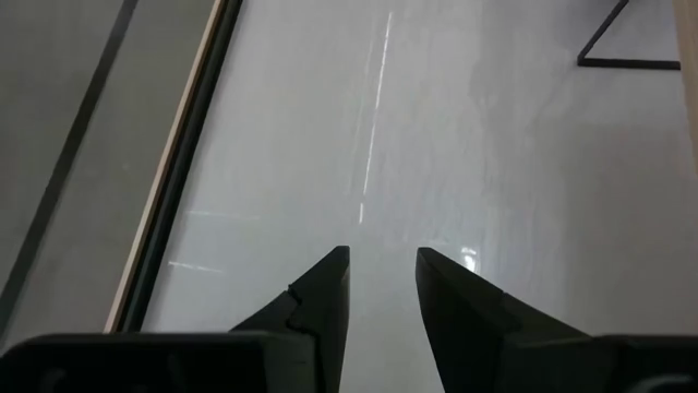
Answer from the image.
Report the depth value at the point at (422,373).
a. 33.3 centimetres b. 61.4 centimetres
a

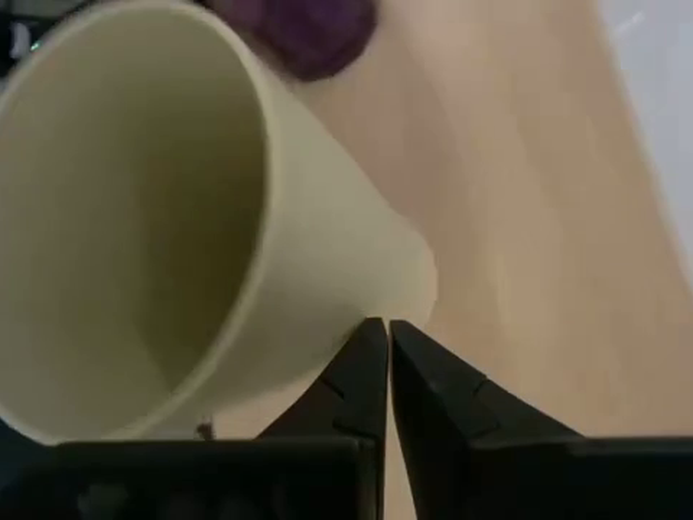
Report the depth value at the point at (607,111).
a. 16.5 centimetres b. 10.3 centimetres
a

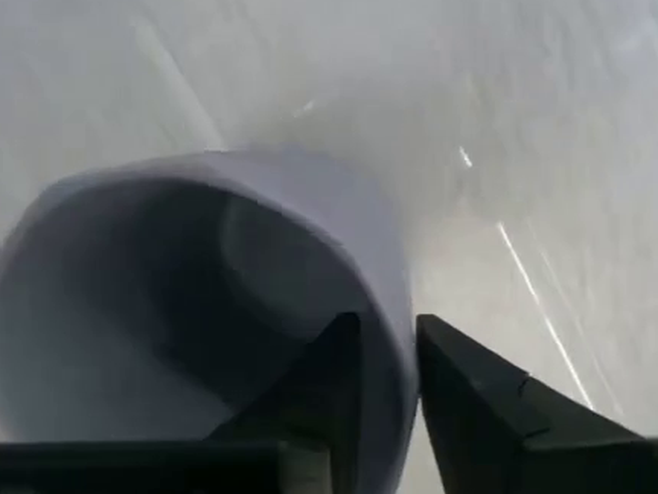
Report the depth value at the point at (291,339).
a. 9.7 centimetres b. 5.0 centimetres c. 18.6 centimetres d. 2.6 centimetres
c

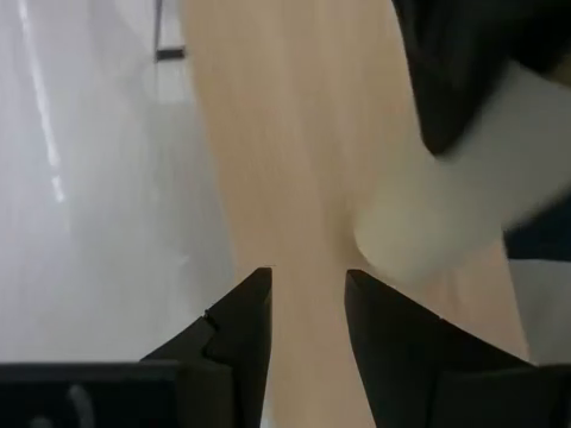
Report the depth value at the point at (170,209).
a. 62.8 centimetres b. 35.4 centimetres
b

